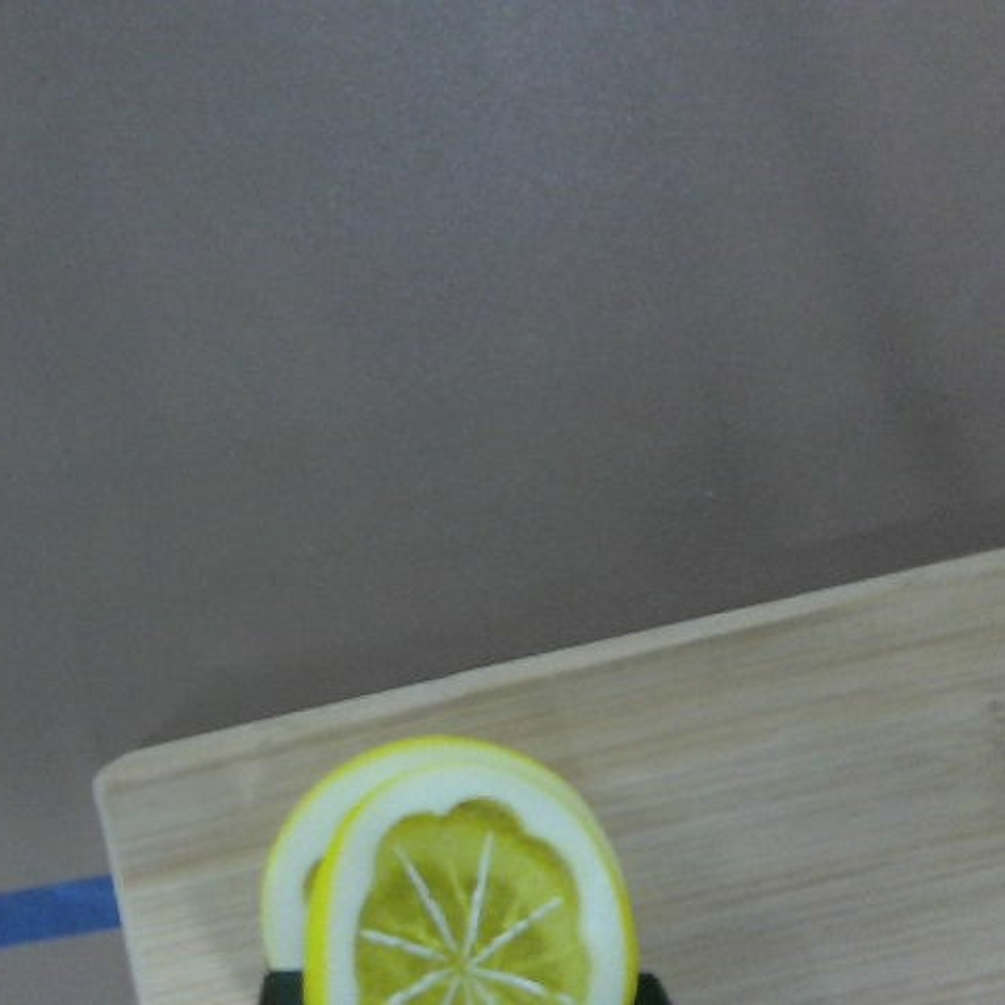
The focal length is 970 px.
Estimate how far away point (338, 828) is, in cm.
13.9
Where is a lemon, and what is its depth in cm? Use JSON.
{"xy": [467, 888], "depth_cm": 13.3}
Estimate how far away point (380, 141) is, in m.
0.189
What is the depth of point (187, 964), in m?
0.165
